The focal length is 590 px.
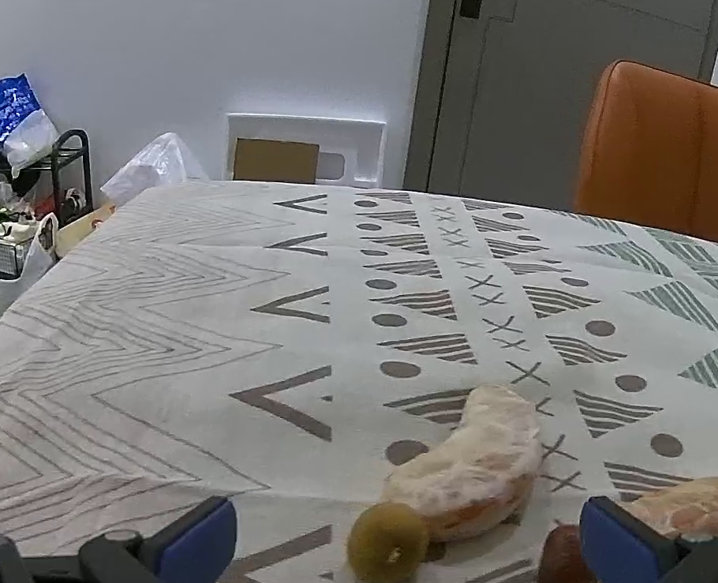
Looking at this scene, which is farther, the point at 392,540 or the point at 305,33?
the point at 305,33

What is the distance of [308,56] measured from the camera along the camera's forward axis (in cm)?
156.2

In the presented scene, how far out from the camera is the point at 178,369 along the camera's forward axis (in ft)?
0.853

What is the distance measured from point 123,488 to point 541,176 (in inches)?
65.51

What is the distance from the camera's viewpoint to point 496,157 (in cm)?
166.3

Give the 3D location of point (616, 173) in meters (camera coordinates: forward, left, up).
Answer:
(0.669, -0.313, 0.153)

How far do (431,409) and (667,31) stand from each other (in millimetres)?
1703

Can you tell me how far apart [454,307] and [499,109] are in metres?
1.421

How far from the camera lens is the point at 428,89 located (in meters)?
1.589

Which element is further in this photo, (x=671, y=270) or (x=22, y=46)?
(x=22, y=46)

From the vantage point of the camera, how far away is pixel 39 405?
0.751 ft

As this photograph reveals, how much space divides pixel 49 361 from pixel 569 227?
0.405m

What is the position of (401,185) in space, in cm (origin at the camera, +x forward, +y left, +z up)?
(170.4, -12.0, 31.1)

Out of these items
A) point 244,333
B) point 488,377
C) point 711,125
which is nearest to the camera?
point 488,377

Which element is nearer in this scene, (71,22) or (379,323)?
(379,323)

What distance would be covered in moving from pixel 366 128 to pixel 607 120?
1030mm

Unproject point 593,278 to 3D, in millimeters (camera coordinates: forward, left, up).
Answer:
(373, -157, 11)

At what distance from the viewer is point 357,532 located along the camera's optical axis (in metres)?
0.172

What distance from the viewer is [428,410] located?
24.7cm

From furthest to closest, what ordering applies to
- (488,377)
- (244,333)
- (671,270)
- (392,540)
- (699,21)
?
(699,21) > (671,270) > (244,333) > (488,377) > (392,540)

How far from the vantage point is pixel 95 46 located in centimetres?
153.1

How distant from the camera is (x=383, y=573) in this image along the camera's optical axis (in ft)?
0.545

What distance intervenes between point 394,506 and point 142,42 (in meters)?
1.707
